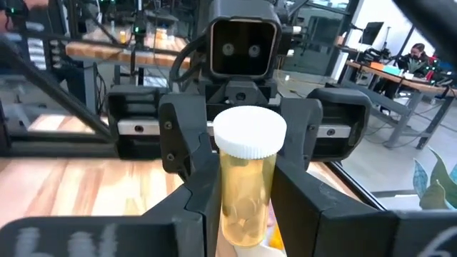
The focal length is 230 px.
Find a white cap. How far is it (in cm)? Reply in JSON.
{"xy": [250, 128], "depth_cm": 8.0}
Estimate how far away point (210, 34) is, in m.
0.150
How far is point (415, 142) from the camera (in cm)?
310.8
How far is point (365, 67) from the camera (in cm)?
329.2
